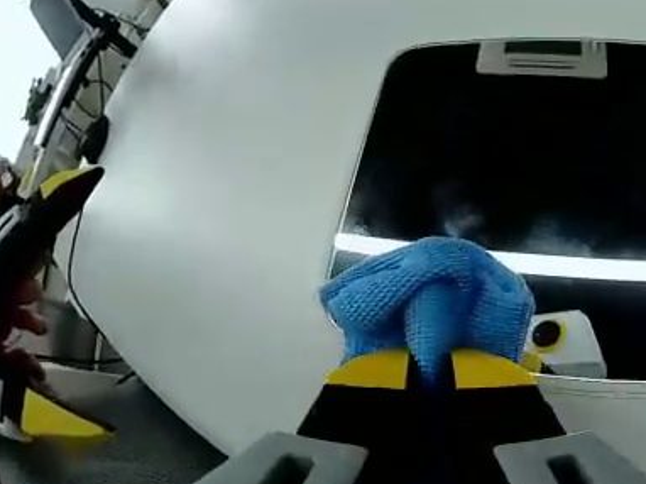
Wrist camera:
The point at (183, 137) or the point at (202, 244): which one is farther away from the camera? Format: JSON
=> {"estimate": "point at (183, 137)"}
Let me know the depth of the point at (310, 126). I need it in centimetres. Format: JSON
=> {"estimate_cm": 21.8}
depth from camera for the point at (290, 237)
I need it in centimetres. Format: JSON
=> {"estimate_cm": 20.1}
How far is it from the point at (310, 126) over to the point at (290, 237), in centimetres? Format: JSON
=> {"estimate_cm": 7.3}
How far away does the point at (535, 474) sit from the point where this was shot, in centimetres? Format: JSON
=> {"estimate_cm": 4.8}
For this image, determine the depth of the point at (366, 87). I need it in centimetres. Format: JSON
=> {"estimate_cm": 20.1}
What distance is there between the point at (560, 378) and the point at (202, 244), in centimetres? Format: JSON
=> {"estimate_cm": 23.0}
